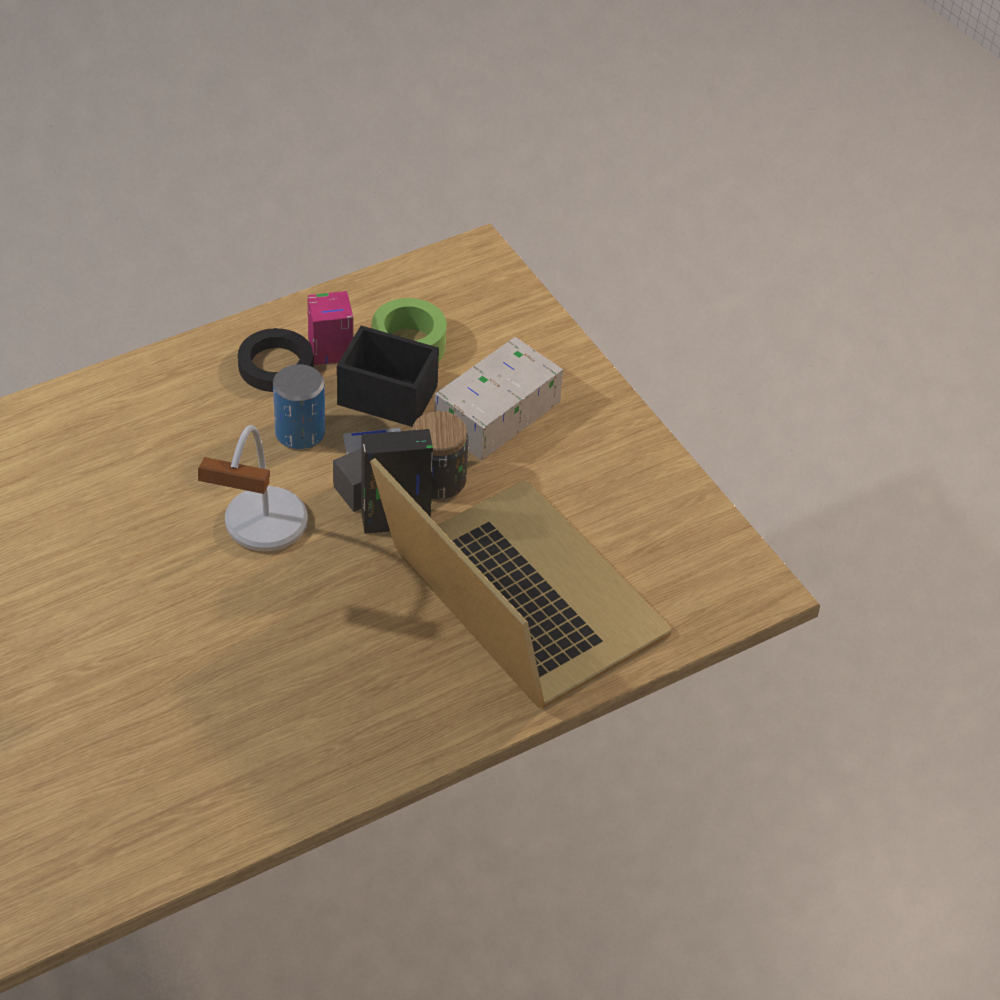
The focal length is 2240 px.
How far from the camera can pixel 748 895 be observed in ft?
12.74

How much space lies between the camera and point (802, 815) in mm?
3999

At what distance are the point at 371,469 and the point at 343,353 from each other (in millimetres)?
367

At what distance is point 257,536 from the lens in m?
3.15

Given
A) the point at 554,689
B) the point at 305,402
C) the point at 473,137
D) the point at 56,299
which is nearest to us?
the point at 554,689

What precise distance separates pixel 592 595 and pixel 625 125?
2397 mm

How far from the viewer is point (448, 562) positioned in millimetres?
2952

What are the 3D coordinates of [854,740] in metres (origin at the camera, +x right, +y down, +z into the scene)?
(0.651, 0.441, 4.115)

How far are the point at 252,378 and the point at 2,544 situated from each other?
462 millimetres

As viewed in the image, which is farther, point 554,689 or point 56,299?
point 56,299

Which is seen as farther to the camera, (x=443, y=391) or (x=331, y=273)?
(x=331, y=273)

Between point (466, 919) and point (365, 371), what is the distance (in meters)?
1.06

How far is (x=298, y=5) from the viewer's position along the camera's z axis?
5537 millimetres

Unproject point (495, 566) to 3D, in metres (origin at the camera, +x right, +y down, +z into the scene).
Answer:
(-0.006, 0.093, 3.143)

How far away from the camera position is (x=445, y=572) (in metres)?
3.00

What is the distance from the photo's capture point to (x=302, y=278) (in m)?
4.88

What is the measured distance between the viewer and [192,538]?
316.8cm
